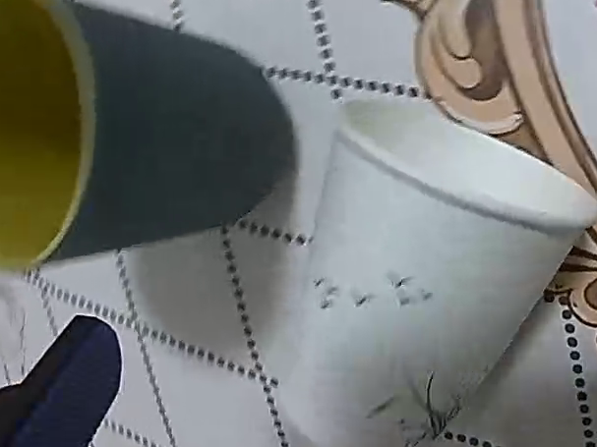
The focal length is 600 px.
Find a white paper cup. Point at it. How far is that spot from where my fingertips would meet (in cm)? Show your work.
Where the fingertips would meet: at (364, 300), depth: about 13.1 cm
White paper cup: at (441, 236), depth: about 12.6 cm
Forward = object depth - fingertip depth = 12.6 - 13.1 = -0.5 cm
Right of the fingertips: about 1.6 cm
Down from the fingertips: about -1.5 cm
Distance = sqrt(forward^2 + right^2 + down^2) = sqrt((-0.5)^2 + 1.6^2 + (-1.5)^2) = 2.2 cm
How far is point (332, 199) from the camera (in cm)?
14.2
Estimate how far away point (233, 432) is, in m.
0.223
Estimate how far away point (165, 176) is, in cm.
14.5
